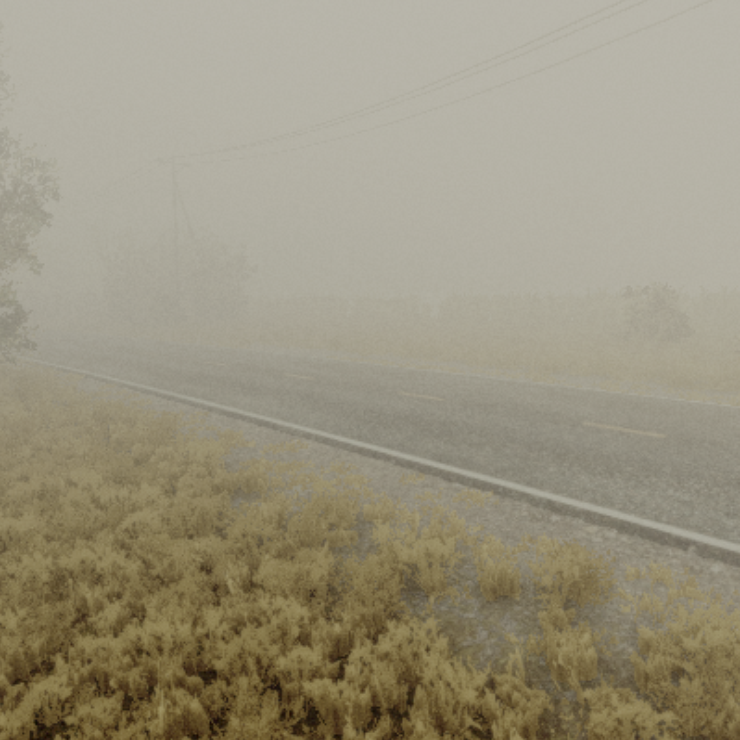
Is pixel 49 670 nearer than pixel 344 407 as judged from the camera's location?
Yes

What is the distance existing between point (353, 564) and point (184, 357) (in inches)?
774

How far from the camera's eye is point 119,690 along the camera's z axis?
17.8ft

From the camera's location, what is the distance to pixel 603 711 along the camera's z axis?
4665 mm

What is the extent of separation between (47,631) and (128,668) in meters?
1.35

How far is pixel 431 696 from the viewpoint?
5.11m

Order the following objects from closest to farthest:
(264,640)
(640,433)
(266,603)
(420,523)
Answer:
(264,640), (266,603), (420,523), (640,433)

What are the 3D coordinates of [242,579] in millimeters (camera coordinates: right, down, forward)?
(-1627, 2632, 7204)

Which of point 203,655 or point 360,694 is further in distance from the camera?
point 203,655

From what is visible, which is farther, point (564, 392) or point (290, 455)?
point (564, 392)

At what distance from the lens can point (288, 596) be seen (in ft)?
21.4

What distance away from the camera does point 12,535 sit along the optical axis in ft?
26.1

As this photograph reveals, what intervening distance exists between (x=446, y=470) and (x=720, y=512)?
3891mm

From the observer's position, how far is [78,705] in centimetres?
478

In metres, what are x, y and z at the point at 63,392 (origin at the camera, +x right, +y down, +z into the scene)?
(-9.98, 0.75, 18.07)

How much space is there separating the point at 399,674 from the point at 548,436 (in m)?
7.21

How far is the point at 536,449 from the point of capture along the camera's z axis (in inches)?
444

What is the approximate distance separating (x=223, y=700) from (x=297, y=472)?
227 inches

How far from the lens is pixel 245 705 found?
503cm

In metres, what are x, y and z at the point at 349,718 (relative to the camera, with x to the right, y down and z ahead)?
(-0.19, 2.90, 4.88)

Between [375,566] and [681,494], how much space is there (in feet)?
16.6

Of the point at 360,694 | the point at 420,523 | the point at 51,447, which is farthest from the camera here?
the point at 51,447
